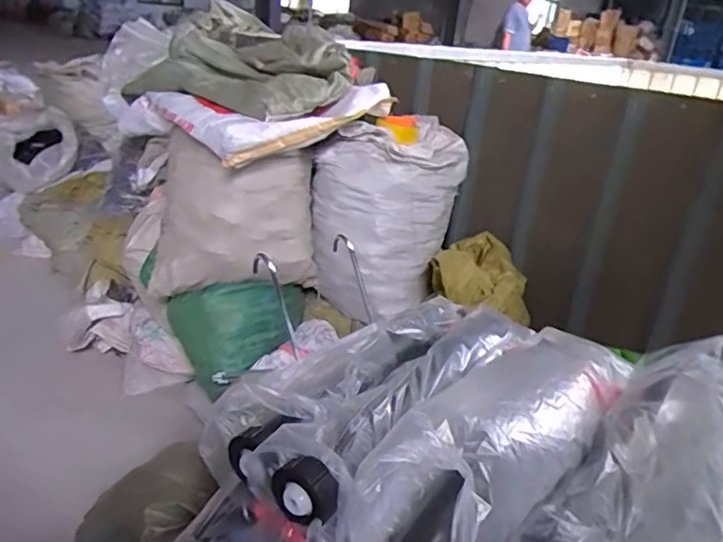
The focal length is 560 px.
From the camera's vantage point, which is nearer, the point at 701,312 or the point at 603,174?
the point at 701,312

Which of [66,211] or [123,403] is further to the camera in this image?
[66,211]

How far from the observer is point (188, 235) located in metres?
1.520

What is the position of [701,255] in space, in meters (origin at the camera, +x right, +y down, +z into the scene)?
(0.825, -0.037, 1.358)

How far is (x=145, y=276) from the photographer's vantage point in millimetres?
1667

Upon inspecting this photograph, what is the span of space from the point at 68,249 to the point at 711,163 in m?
2.279

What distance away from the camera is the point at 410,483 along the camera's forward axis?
0.599 m

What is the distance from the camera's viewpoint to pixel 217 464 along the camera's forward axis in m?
0.654

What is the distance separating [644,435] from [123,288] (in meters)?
1.702

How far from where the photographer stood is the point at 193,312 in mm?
1558

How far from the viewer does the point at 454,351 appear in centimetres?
77.2

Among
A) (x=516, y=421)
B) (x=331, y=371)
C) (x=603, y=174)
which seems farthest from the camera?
(x=603, y=174)

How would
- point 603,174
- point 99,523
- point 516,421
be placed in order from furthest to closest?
point 603,174
point 99,523
point 516,421

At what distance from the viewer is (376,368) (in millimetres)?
787

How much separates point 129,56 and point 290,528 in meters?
2.124

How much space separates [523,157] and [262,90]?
2.573ft

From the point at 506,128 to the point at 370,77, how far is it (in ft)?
1.594

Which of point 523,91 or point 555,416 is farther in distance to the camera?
point 523,91

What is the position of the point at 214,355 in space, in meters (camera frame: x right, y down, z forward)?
(-0.415, 0.240, 1.575)

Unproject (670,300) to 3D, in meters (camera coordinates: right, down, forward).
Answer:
(0.800, 0.077, 1.448)

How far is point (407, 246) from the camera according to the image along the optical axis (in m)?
1.611

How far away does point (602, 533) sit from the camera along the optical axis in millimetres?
535

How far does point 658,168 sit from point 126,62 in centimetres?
193.2
